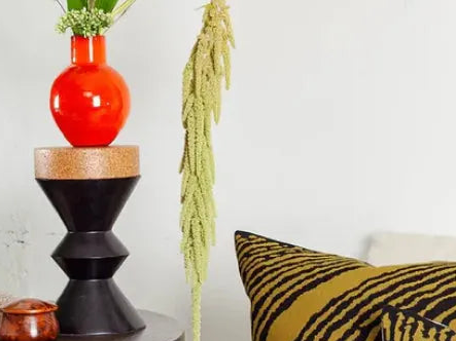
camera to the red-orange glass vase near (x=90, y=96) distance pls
256.5 centimetres
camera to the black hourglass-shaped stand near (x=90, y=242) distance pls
258.3 centimetres
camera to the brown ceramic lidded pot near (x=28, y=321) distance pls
251.9 centimetres
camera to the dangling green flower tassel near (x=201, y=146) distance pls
259.9 centimetres
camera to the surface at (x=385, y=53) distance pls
269.6 centimetres
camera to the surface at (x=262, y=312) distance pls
238.8 centimetres
